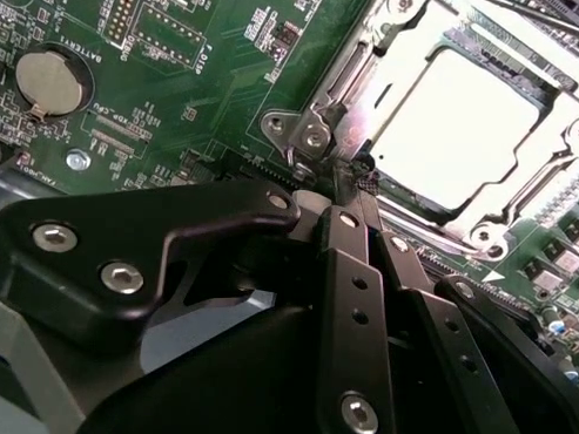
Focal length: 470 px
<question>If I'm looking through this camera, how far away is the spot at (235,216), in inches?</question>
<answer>Estimated at 3.9 inches.</answer>
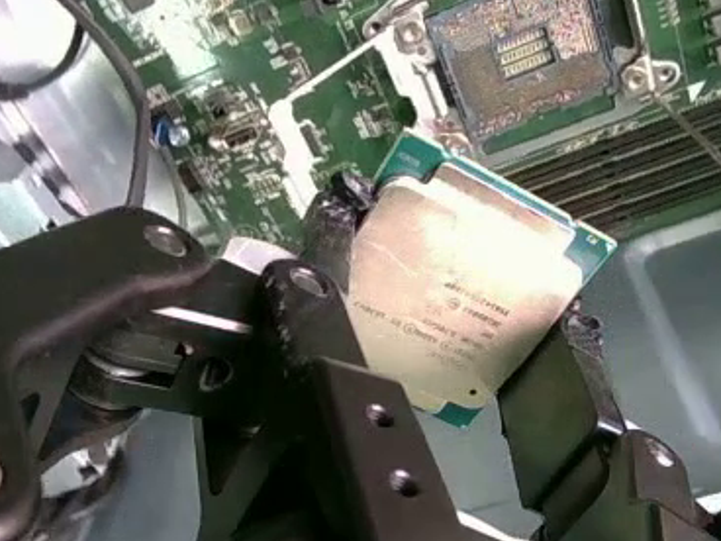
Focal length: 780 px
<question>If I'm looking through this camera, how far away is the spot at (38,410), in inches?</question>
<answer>Estimated at 3.4 inches.</answer>
